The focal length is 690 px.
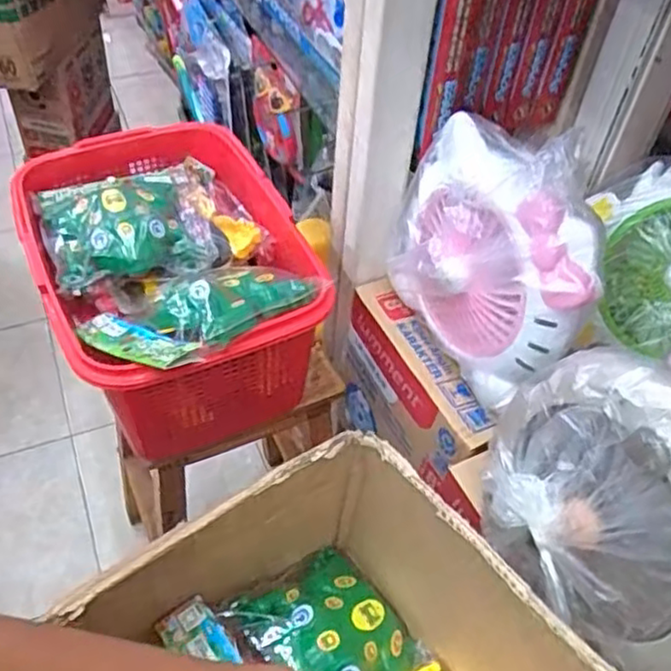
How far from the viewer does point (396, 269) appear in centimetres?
79.4

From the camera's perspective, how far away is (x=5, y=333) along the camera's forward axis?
1.741m

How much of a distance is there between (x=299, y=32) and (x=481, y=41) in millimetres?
312

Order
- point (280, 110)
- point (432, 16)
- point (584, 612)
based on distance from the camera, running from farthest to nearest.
1. point (280, 110)
2. point (432, 16)
3. point (584, 612)

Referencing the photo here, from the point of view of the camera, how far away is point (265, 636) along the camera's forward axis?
58.1 cm

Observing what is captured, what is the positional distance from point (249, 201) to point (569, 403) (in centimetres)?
55.9

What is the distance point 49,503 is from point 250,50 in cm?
103.5

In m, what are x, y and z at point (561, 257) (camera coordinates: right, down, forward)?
(0.201, -0.069, 0.609)

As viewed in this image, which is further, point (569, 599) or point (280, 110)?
point (280, 110)

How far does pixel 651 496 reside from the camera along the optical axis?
485 mm

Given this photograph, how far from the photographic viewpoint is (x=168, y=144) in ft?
2.943

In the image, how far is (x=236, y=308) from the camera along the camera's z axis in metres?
0.699

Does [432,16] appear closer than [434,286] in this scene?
Yes

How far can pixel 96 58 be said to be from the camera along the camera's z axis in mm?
1542

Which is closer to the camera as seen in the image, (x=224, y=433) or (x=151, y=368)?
(x=151, y=368)

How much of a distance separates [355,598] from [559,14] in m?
0.669

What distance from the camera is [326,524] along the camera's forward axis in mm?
677

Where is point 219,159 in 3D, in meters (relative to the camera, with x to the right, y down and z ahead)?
(-0.153, -0.233, 0.908)

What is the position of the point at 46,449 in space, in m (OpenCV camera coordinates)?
(-0.649, 0.256, 1.538)

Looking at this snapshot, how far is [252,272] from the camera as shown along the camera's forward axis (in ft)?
2.453

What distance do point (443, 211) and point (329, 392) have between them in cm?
31.4

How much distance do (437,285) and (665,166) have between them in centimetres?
30.0

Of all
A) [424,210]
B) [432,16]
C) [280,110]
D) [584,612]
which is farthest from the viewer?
[280,110]
